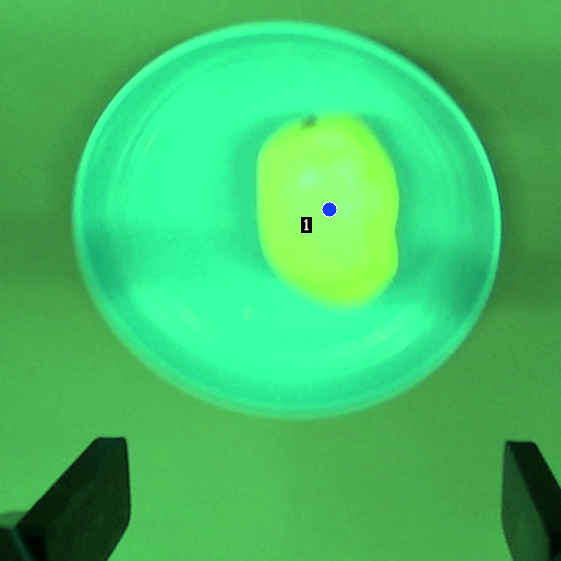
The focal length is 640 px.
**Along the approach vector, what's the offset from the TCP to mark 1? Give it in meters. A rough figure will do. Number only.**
0.10

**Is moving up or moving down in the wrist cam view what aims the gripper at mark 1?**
up

